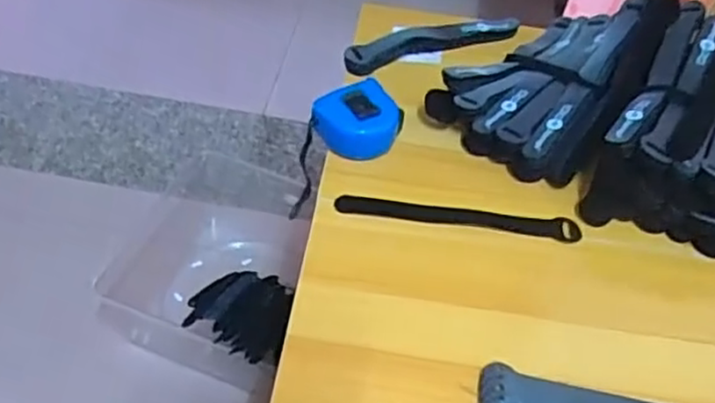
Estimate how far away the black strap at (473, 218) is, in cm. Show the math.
Opposite edges: (335, 199), (580, 232)
True size ~ 20.1 cm
Apparent size = sqrt((580 - 335)**2 + (232 - 199)**2) = 247 px
Focal length ~ 700 px
Distance = focal length * true size / apparent size = 700 * 20.1 / 247 = 57.0 cm
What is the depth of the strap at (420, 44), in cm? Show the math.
Opposite edges: (344, 63), (516, 19)
True size ~ 18.2 cm
Apparent size = sqrt((516 - 344)**2 + (63 - 19)**2) = 178 px
Distance = focal length * true size / apparent size = 700 * 18.2 / 178 = 71.6 cm
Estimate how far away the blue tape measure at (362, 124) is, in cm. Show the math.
Opposite edges: (311, 118), (401, 118)
True size ~ 7.9 cm
Apparent size = 401 - 311 = 90 px
Distance = focal length * true size / apparent size = 700 * 7.9 / 90 = 61.4 cm
